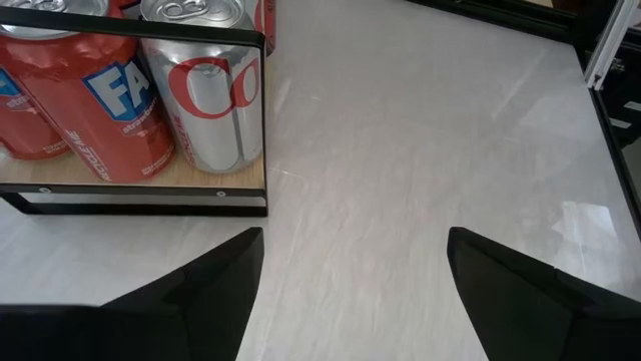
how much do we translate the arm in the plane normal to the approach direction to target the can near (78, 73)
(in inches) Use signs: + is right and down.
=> [-5.2, -2.1]
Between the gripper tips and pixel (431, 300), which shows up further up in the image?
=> the gripper tips
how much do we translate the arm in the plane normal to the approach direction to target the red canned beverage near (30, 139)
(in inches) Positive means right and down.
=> [-8.4, -0.3]
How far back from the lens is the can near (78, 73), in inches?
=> 6.3
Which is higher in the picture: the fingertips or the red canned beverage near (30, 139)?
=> the red canned beverage near (30, 139)
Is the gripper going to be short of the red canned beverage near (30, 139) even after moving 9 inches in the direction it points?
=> no
